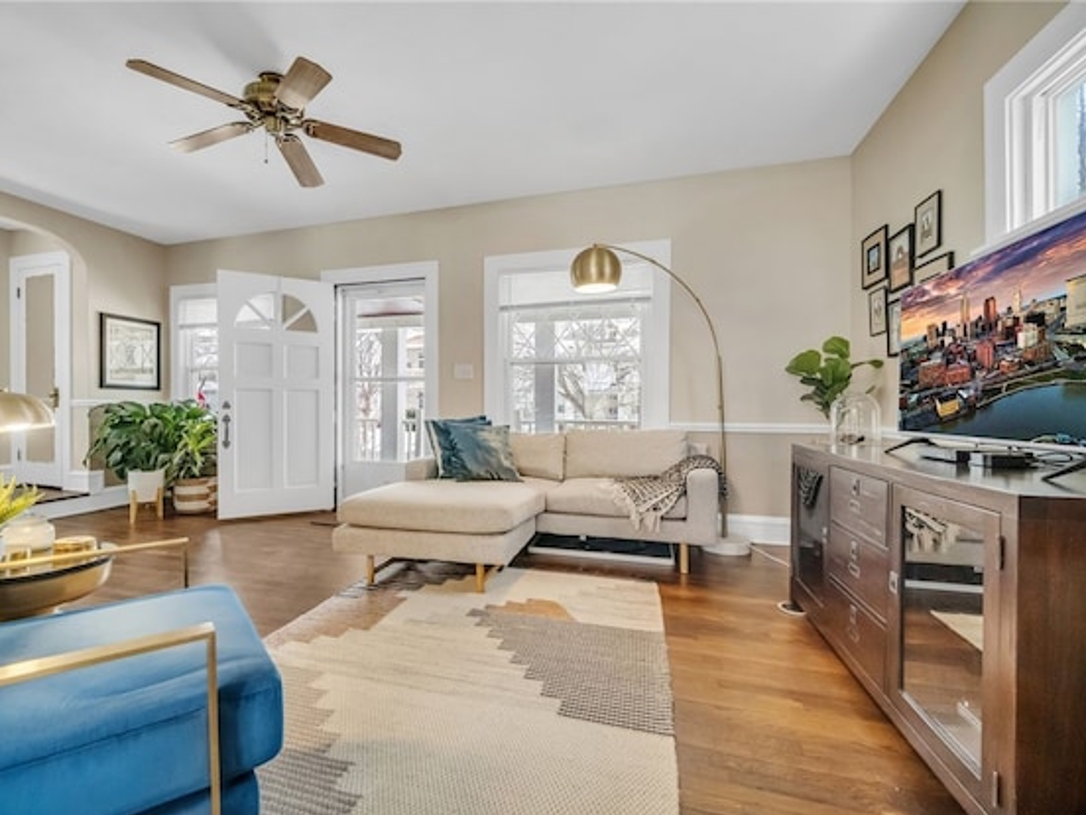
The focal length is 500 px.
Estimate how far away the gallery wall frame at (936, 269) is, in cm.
235.0
